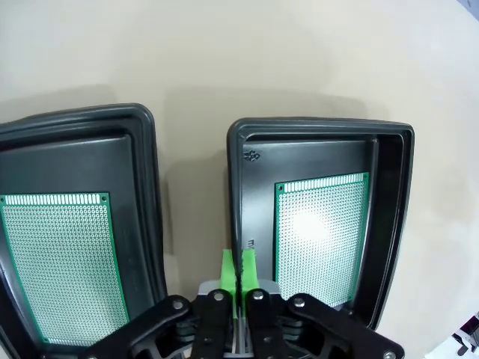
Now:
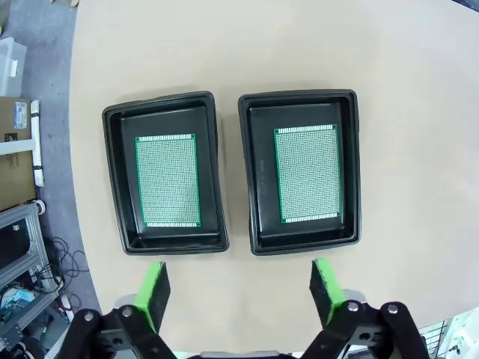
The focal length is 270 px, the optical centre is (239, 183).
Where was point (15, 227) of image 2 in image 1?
out of view
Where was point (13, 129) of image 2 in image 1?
out of view
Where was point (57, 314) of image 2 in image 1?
out of view
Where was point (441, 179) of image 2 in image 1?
[453, 229]
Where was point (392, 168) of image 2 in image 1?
[415, 228]
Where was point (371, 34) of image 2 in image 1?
[413, 35]
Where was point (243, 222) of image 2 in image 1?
hidden
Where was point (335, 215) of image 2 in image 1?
[345, 300]
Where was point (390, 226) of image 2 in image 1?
[398, 296]
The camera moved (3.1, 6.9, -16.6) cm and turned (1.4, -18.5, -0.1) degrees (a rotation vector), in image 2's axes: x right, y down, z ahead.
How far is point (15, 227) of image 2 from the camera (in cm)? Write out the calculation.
In image 1: out of view, so can't triangulate
Estimated depth ≈ 102.4 cm
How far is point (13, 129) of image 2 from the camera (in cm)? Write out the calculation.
In image 1: out of view, so can't triangulate
Estimated depth ≈ 99.7 cm
